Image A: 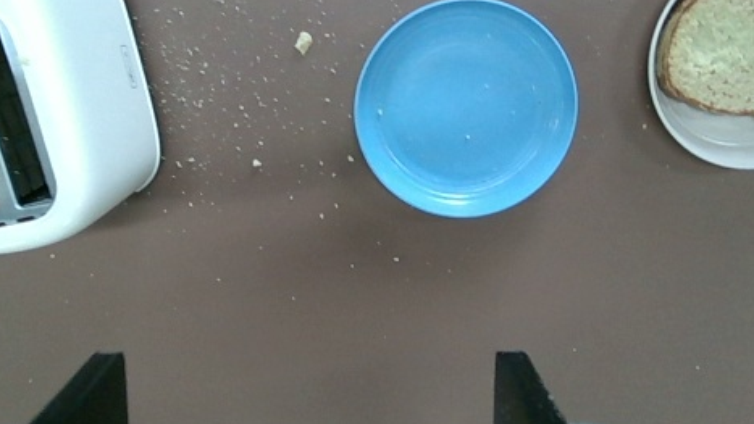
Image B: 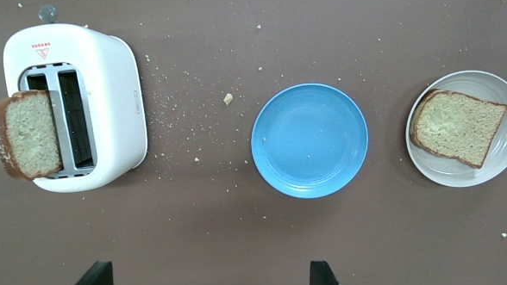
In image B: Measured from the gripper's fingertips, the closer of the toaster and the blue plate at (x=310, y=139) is the toaster.
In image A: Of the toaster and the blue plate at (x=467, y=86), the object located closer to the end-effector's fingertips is the toaster.
